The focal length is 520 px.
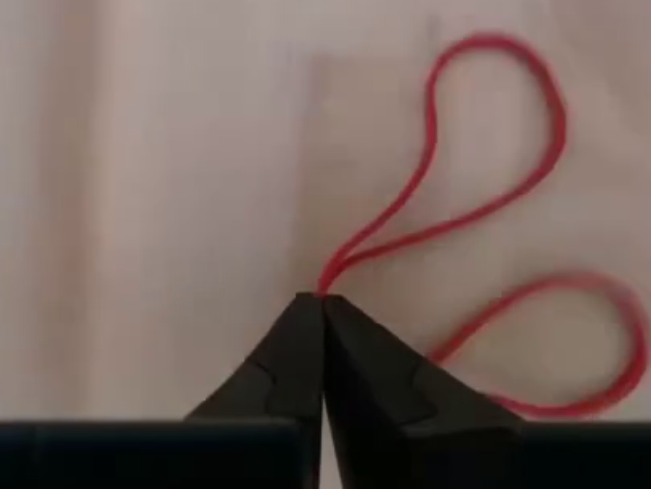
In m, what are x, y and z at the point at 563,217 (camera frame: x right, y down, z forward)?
(0.049, -0.006, 0.114)

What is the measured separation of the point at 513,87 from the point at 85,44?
92mm

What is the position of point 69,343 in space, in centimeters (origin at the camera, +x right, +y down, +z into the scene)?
(-5.7, 2.2, 11.1)

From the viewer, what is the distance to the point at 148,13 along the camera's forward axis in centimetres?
10.7

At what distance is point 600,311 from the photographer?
116mm

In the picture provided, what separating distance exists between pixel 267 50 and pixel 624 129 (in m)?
0.076

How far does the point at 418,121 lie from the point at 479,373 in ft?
0.181

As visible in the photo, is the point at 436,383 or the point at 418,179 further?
the point at 418,179

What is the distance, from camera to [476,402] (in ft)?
0.213

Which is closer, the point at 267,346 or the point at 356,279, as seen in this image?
the point at 267,346

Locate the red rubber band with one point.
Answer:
(494, 206)

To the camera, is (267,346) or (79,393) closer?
(267,346)

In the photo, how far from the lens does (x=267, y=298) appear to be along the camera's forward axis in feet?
0.368

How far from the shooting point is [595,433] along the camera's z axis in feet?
0.121

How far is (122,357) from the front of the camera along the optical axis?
112 mm

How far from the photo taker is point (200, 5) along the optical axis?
10.8 centimetres

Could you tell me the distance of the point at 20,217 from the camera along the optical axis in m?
0.109
